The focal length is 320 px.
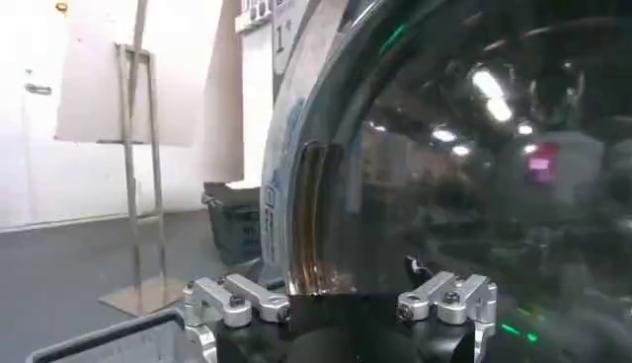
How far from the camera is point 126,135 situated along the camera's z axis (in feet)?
4.267

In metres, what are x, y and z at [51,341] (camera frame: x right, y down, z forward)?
(-0.896, 0.523, 1.071)

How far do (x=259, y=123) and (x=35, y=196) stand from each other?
197.4cm

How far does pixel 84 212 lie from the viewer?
2.675 metres

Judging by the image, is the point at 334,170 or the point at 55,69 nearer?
the point at 334,170

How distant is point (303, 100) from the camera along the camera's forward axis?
0.303 metres

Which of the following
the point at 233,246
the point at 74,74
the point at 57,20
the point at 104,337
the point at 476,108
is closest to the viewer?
the point at 476,108

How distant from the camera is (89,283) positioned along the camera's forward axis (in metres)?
1.537

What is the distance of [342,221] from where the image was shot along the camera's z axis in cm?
36.7

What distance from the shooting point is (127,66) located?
122.9 centimetres

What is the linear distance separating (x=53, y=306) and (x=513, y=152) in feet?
5.628

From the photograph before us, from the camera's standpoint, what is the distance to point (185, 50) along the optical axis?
1.399 m

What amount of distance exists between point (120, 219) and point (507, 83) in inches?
129.01

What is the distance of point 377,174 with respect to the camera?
0.350 m

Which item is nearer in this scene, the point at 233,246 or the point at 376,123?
the point at 376,123

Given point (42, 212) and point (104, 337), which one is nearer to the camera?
point (104, 337)

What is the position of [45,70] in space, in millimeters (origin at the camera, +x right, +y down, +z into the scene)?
(-2043, -868, 2384)

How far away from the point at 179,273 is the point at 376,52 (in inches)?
66.93

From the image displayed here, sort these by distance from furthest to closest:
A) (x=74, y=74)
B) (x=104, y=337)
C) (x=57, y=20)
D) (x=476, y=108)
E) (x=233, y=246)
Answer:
(x=57, y=20), (x=233, y=246), (x=74, y=74), (x=104, y=337), (x=476, y=108)

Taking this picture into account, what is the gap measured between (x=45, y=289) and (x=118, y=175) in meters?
1.520

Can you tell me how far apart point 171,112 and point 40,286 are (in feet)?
3.377

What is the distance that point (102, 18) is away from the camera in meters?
1.107

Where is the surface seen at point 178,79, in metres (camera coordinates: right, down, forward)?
(-0.622, -0.475, 1.422)
